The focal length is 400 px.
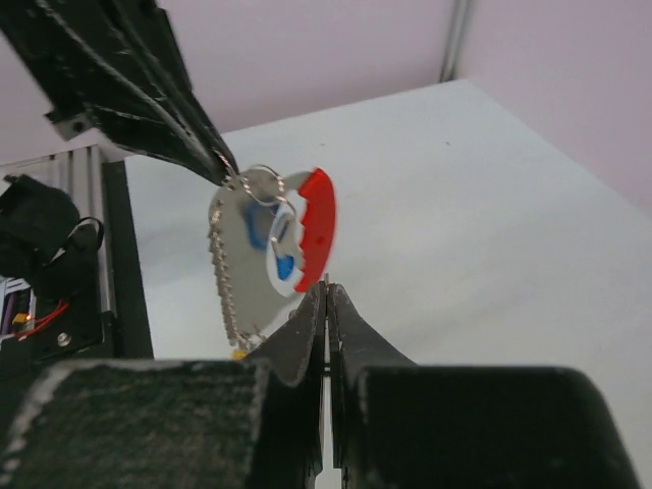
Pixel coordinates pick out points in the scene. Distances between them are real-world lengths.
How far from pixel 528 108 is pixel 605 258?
33.8 cm

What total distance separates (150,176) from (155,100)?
516 mm

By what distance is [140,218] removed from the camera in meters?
0.59

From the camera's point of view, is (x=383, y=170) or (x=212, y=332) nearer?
(x=212, y=332)

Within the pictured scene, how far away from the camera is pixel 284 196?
0.23 meters

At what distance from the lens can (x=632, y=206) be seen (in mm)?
604

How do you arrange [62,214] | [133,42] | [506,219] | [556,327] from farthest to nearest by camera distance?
1. [506,219]
2. [556,327]
3. [62,214]
4. [133,42]

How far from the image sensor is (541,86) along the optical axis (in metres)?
0.70

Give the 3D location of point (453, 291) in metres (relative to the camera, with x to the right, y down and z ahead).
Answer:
(0.157, 0.057, 0.507)

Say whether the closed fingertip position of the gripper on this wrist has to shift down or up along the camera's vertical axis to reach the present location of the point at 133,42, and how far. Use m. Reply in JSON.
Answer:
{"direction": "up", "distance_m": 0.112}

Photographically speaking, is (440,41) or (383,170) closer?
(383,170)

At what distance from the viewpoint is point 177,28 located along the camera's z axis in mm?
630

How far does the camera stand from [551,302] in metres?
0.49

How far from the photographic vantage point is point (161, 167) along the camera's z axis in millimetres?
668

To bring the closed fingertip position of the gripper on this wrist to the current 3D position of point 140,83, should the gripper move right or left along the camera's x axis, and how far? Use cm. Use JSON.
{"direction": "left", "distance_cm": 8.7}

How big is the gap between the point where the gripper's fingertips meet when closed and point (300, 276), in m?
0.13

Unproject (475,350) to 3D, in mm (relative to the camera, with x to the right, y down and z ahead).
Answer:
(165, 118, 452)

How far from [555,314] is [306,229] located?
377mm

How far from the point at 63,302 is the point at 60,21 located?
15.90 inches

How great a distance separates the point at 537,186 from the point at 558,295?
21.4 centimetres

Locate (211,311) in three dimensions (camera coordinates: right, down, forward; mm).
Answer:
(-145, 78, 483)

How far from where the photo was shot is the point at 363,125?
75.3 centimetres

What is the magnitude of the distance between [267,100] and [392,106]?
9.85 inches

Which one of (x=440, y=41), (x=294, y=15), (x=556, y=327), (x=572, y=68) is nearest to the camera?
(x=556, y=327)

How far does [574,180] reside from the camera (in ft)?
2.12

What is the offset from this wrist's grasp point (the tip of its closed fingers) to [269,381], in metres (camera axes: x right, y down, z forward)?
(-0.005, -0.004, -0.110)
